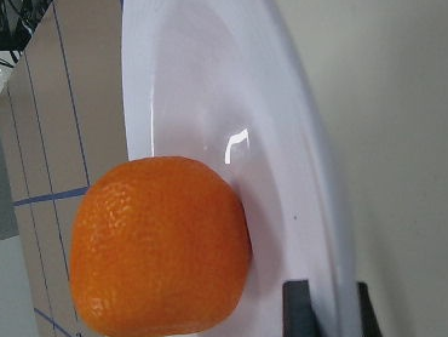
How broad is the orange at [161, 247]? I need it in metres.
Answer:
0.065 metres
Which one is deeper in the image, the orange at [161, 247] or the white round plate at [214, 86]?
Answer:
the white round plate
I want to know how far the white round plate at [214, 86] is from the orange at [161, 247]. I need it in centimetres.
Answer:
7.2 centimetres
